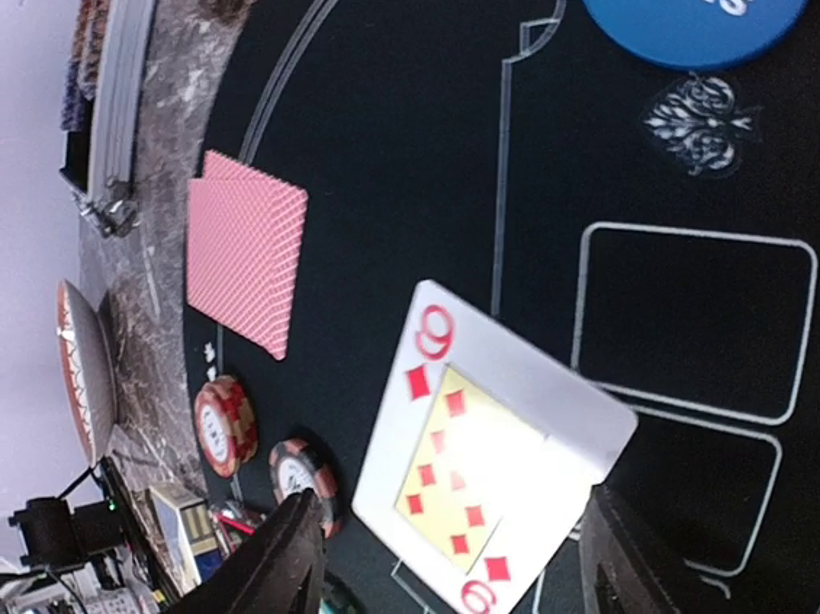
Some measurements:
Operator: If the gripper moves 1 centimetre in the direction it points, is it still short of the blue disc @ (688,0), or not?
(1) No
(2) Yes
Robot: 2
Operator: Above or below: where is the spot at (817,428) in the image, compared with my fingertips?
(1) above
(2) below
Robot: 1
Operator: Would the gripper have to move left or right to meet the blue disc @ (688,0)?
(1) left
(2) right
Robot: 2
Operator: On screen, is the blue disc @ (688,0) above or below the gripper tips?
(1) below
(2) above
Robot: 2
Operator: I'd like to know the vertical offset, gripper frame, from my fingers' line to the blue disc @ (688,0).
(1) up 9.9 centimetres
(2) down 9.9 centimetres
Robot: 1
